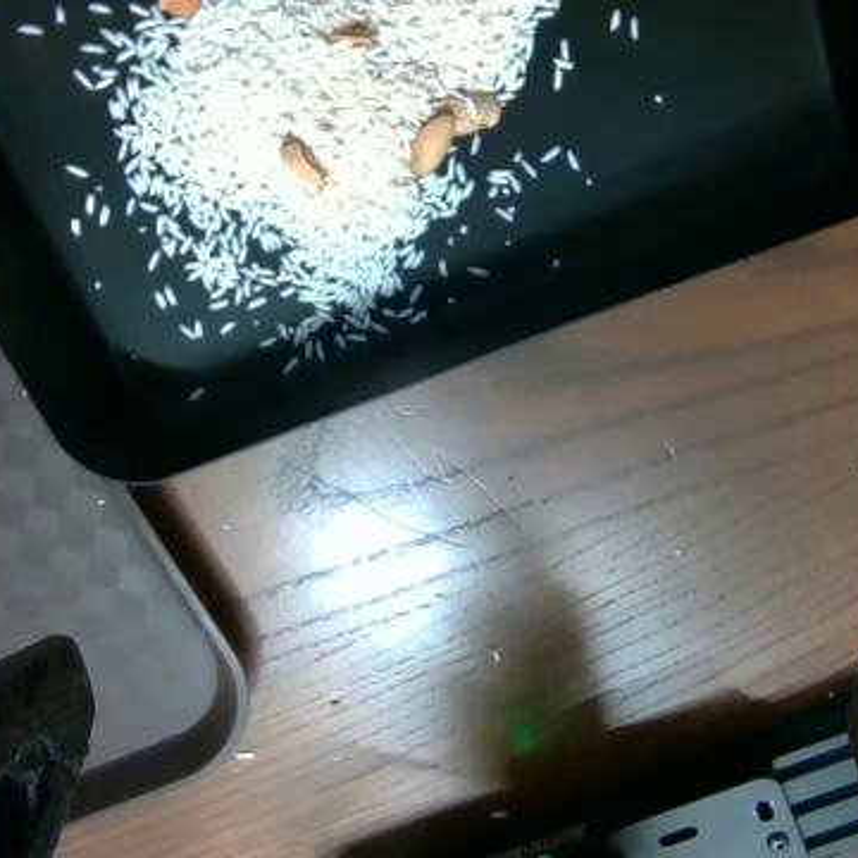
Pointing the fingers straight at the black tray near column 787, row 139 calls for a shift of 10 centimetres right and 5 centimetres up.
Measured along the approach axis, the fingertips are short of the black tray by 19 centimetres.
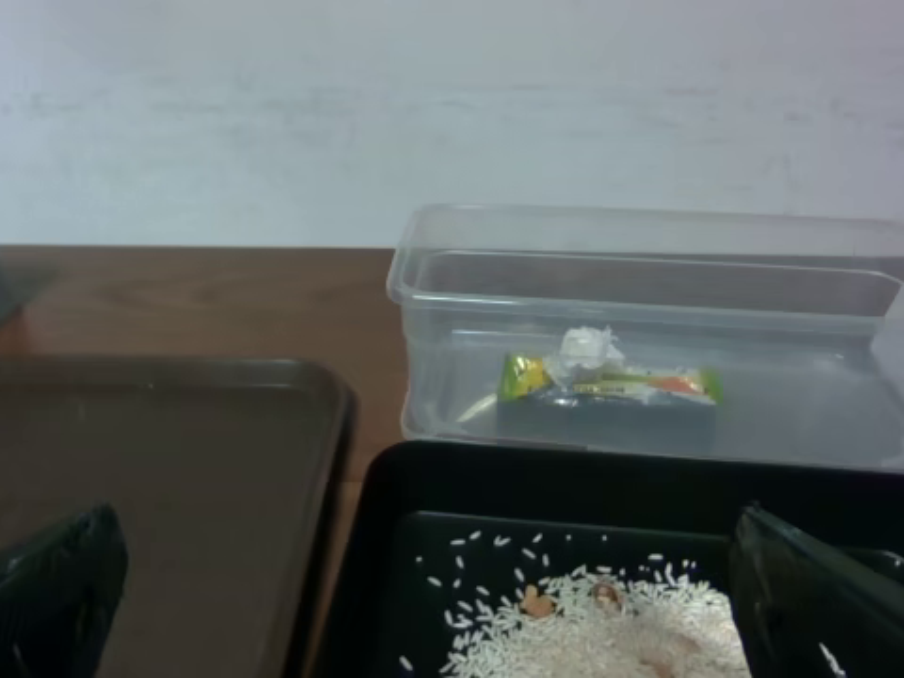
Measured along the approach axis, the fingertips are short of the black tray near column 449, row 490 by 18 centimetres.
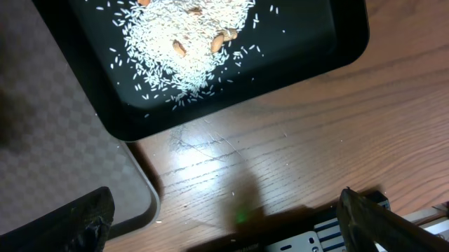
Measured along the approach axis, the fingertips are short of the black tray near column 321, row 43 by 19 centimetres.
